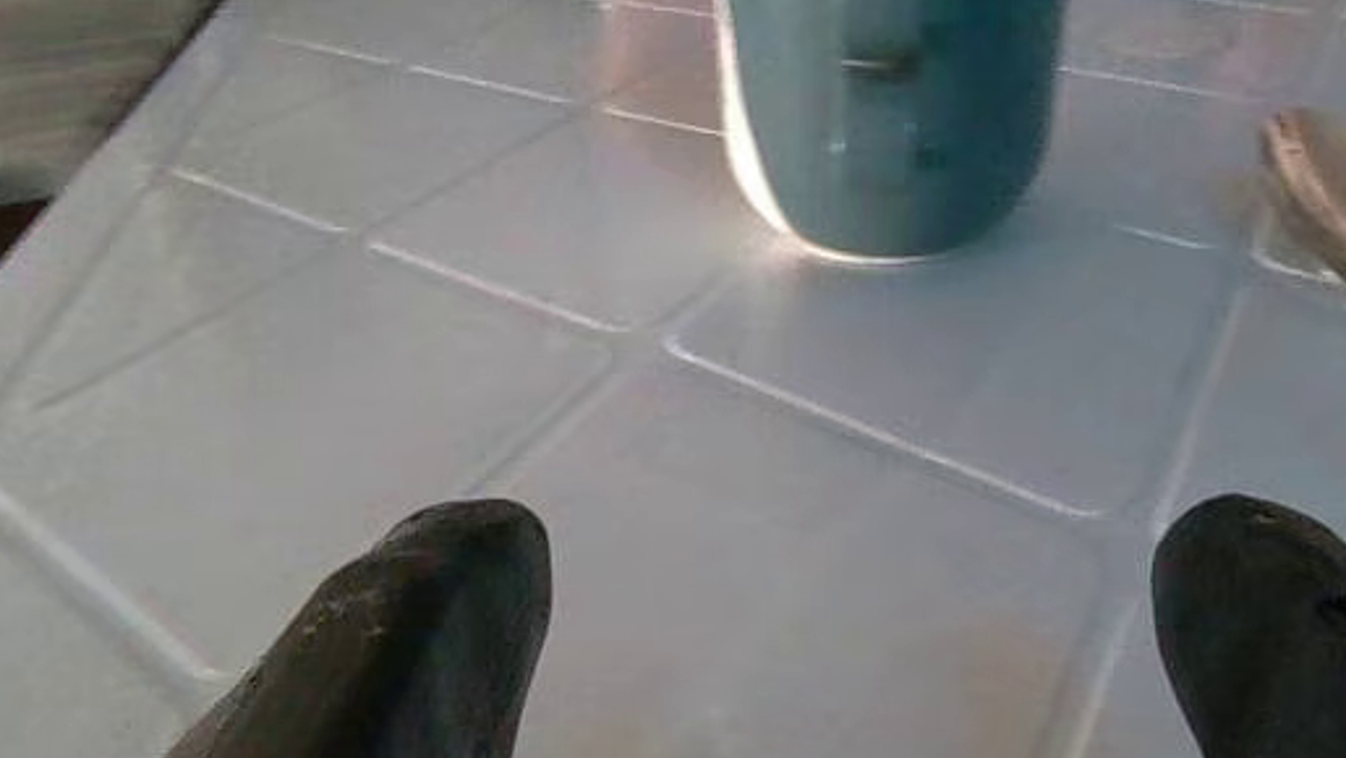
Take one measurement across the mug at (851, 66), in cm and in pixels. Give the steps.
Real span ≈ 7.1 cm
Opposite edges: (720, 66), (1057, 66)
Apparent span = 1057 - 720 = 337 px
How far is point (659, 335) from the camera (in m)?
0.226
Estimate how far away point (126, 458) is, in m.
0.202
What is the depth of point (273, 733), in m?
0.064
